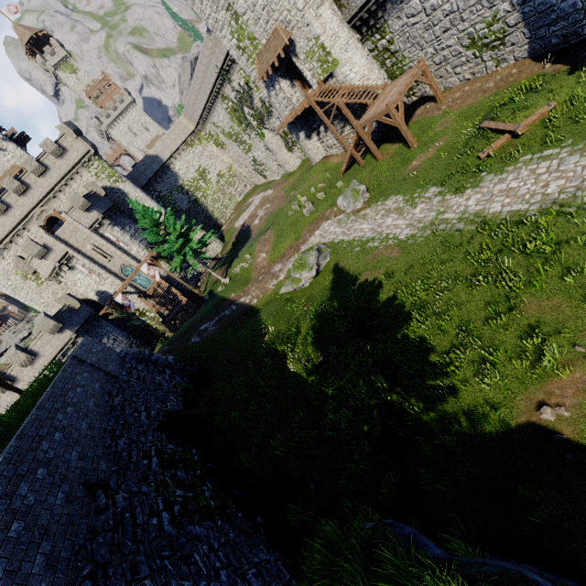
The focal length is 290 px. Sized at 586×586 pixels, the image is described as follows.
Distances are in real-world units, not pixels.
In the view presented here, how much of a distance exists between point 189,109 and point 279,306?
41.7m

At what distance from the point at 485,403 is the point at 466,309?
3.13m

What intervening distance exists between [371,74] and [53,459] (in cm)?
2703

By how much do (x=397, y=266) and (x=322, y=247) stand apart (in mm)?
7062

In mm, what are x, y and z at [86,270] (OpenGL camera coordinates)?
(-24532, 2665, -34812)

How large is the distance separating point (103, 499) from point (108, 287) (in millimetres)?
35117

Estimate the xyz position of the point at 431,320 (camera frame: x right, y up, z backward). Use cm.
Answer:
(488, -98, -1030)

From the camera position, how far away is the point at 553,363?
279 inches

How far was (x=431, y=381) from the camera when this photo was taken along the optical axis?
883 cm

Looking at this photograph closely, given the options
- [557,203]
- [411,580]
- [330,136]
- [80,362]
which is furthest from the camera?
[330,136]

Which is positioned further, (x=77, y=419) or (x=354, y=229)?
(x=354, y=229)

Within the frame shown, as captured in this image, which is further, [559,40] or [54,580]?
[559,40]

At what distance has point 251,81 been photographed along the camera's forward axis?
3259cm

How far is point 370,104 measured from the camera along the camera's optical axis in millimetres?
20281

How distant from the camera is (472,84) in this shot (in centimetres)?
1783

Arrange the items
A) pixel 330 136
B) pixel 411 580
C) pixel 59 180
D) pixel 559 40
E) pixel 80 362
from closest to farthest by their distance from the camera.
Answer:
pixel 411 580 < pixel 80 362 < pixel 559 40 < pixel 330 136 < pixel 59 180

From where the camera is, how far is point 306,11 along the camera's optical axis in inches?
776

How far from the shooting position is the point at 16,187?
33.2 metres

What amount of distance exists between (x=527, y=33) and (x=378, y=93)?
9.38 meters

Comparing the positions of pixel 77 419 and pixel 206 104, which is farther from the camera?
pixel 206 104

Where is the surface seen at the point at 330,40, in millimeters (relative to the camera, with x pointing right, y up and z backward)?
(2614, 17784, -20656)

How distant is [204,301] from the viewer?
97.9 feet

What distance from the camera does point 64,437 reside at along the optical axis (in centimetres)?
799
